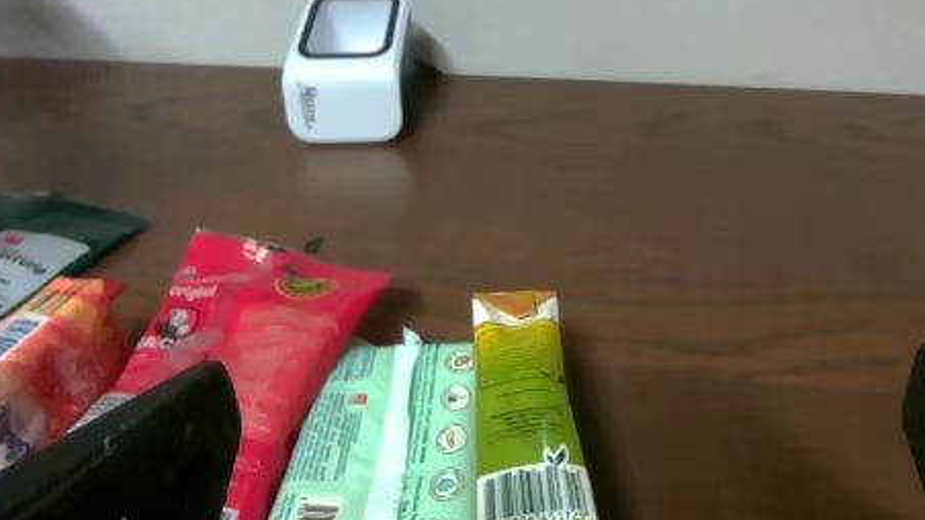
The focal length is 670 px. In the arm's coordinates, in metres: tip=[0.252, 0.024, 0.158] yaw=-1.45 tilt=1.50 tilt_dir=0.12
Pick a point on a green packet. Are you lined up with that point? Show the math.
Green packet: pixel (535, 488)
Where the gripper would land if it went straight down: below the picture
Error right in the picture ≈ -0.010 m
Error up in the picture ≈ 0.063 m
Picture right, in the arm's axes = (cos(yaw), sin(yaw)) = (cos(-1.45), sin(-1.45)) = (0.121, -0.993)
Picture up, in the arm's axes = (-sin(yaw), cos(yaw)) = (0.993, 0.121)
Move = error right × picture right + error up × picture up = -0.010 × (0.121, -0.993) + 0.063 × (0.993, 0.121) = (0.061, 0.018) m
Target = tip + move = (0.252, 0.024) + (0.061, 0.018) = (0.313, 0.042) m
Distance to move = √(0.061² + 0.018²) = 0.064 m
Lined up (within 0.02 m)? 0.064 ≥ 0.02, so no
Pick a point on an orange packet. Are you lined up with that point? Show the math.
Orange packet: pixel (3, 398)
Where the gripper would land if it went straight down: below the picture
Error right in the picture ≈ -0.217 m
Error up in the picture ≈ 0.113 m
Picture right, in the arm's axes = (cos(yaw), sin(yaw)) = (cos(-1.45), sin(-1.45)) = (0.121, -0.993)
Picture up, in the arm's axes = (-sin(yaw), cos(yaw)) = (0.993, 0.121)
Move = error right × picture right + error up × picture up = -0.217 × (0.121, -0.993) + 0.113 × (0.993, 0.121) = (0.086, 0.229) m
Target = tip + move = (0.252, 0.024) + (0.086, 0.229) = (0.338, 0.253) m
Distance to move = √(0.086² + 0.229²) = 0.245 m
Lined up (within 0.02 m)? 0.245 ≥ 0.02, so no
